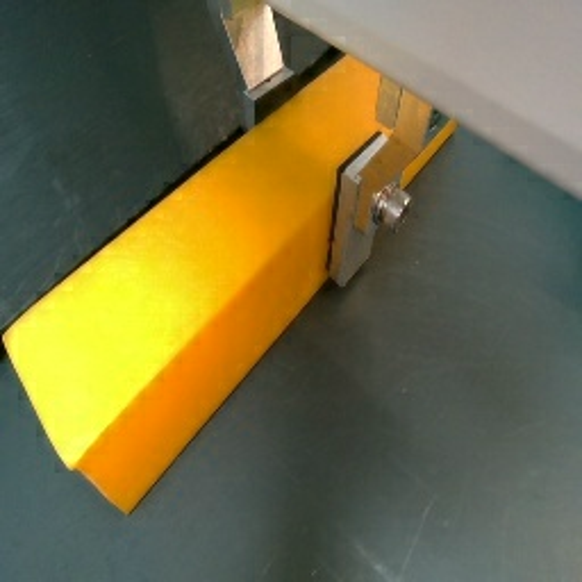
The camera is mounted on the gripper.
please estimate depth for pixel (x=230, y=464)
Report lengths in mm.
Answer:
112 mm
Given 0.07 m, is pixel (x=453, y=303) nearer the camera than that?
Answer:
No
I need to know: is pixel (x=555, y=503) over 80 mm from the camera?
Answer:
Yes
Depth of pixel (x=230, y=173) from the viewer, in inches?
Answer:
4.5 in
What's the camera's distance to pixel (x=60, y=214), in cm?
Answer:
14.0 cm
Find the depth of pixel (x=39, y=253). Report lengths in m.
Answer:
0.136 m
